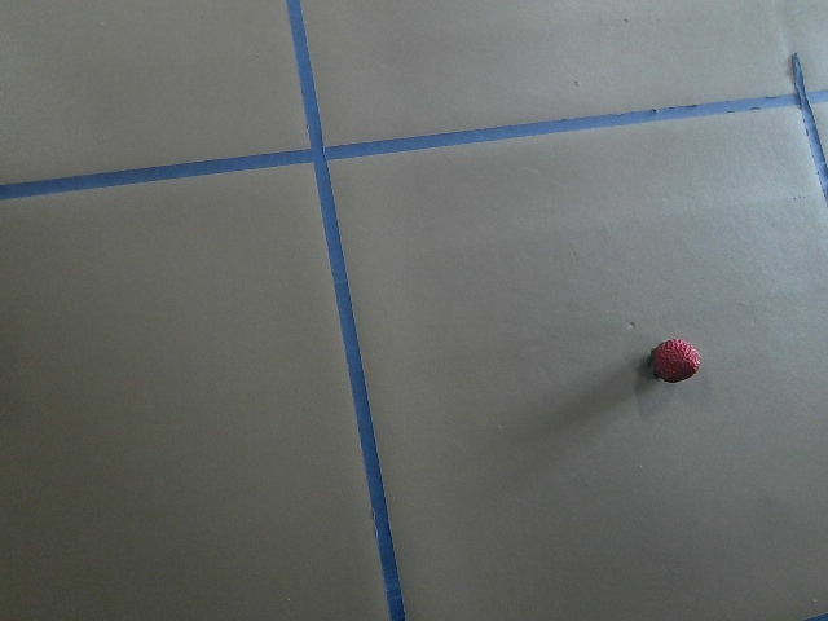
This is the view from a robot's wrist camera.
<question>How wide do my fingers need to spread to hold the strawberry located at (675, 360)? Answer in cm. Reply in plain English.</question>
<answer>The estimated width of the strawberry located at (675, 360) is 3.2 centimetres.</answer>
